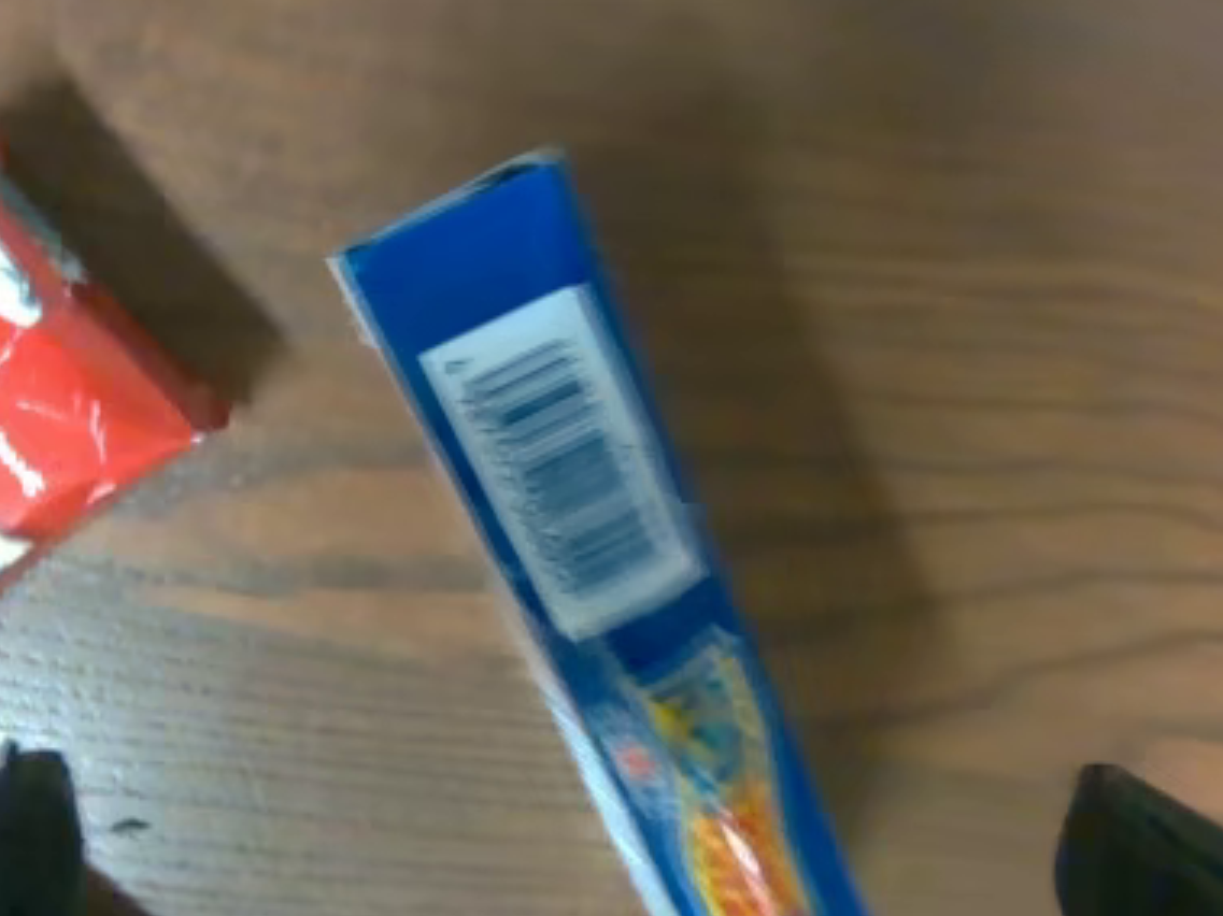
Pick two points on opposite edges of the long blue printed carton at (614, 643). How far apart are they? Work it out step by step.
Actual span ~ 2.2 cm
Edge pixels: (541, 674), (729, 596)
Apparent span = sqrt((729 - 541)**2 + (674 - 596)**2) = 204 px
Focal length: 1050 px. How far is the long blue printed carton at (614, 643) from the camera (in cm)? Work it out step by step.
Depth = focal length * actual span / apparent span = 1050 * 2.2 / 204 = 11.3 cm
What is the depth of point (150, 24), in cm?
19.6
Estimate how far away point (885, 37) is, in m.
0.23
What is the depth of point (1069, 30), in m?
0.24
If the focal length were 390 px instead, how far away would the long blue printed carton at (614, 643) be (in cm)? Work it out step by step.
Depth = focal length * actual span / apparent span = 390 * 2.2 / 204 = 4.2 cm
